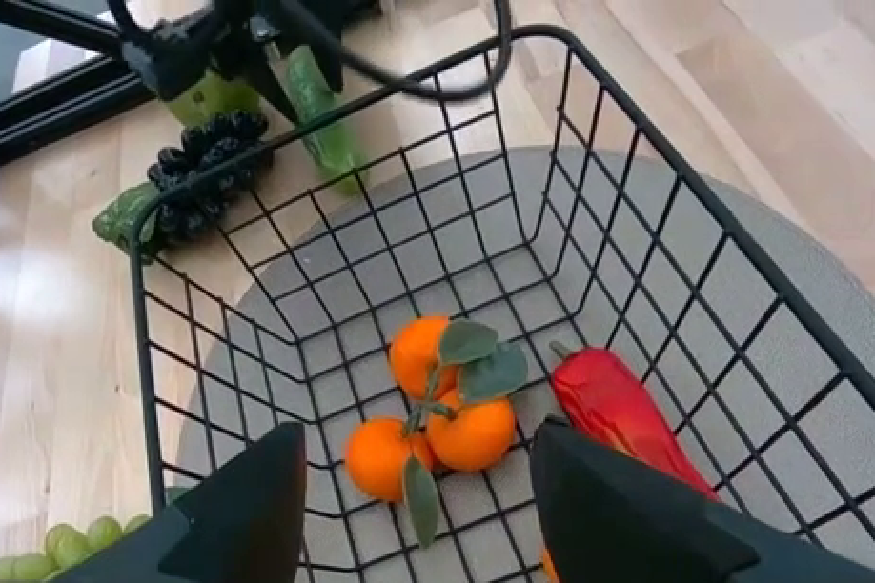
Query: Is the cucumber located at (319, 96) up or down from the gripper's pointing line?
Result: up
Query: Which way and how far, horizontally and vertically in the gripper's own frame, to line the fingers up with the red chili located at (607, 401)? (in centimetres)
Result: right: 9.6, down: 6.6
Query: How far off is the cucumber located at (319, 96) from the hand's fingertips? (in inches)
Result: 16.3
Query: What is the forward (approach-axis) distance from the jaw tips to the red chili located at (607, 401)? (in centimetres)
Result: 15.4
